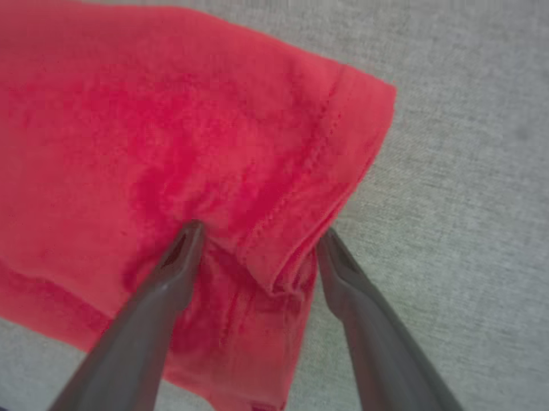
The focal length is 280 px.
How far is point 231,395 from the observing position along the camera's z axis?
103 millimetres

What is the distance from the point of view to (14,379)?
0.403ft

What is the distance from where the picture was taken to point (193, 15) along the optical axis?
88mm

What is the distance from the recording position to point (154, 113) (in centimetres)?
9.5

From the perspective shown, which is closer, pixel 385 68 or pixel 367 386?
pixel 367 386

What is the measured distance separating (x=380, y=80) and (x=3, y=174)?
140 mm

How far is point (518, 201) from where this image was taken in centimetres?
9.9

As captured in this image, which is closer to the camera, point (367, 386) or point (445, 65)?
point (367, 386)

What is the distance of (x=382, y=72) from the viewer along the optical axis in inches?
3.80

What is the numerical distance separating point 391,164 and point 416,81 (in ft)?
0.092

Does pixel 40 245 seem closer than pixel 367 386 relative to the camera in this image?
No

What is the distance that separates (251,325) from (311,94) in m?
0.080

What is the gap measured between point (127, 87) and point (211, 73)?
3.1cm

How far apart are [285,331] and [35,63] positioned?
0.135 m

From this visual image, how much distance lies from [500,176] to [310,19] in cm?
8.2

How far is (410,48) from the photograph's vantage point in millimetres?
96

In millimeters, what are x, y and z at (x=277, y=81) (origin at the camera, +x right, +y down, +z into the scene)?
(1, -39, 89)

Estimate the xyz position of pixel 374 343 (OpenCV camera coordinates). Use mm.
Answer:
(23, 32, 68)

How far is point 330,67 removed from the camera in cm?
8.7

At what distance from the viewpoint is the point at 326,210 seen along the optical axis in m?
0.090

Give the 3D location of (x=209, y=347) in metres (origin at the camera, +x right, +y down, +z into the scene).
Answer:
(-0.024, 0.052, 0.101)
